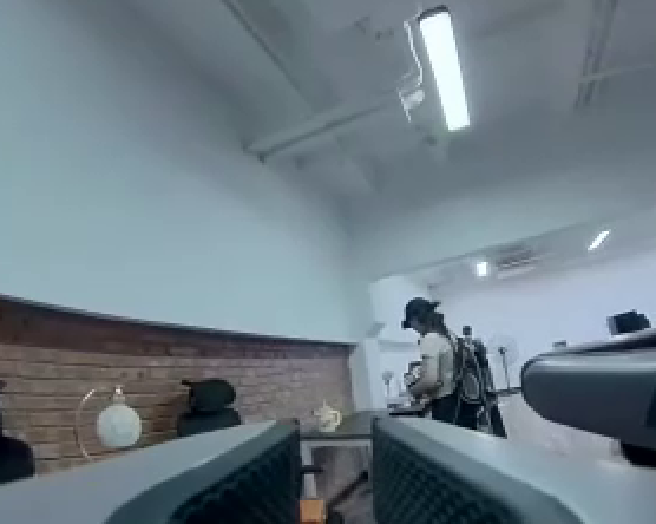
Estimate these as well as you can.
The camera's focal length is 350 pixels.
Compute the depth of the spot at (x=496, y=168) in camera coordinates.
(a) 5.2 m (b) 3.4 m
b
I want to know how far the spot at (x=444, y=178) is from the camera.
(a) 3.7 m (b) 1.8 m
a
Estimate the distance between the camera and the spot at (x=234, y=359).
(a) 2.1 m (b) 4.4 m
a
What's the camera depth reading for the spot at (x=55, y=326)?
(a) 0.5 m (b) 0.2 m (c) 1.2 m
c
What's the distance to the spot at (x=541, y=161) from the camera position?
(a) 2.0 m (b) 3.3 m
b
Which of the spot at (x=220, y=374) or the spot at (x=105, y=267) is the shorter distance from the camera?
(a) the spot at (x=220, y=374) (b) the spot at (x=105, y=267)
b
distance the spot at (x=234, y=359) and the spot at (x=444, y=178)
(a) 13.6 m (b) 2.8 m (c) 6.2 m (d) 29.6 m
b
